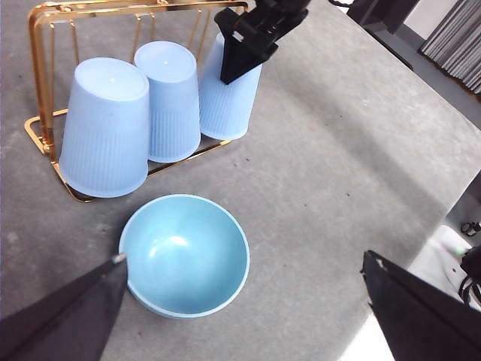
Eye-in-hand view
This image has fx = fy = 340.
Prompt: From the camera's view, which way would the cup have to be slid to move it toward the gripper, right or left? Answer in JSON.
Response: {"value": "right"}

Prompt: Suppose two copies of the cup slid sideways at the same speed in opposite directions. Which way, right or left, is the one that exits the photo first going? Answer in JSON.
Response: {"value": "left"}

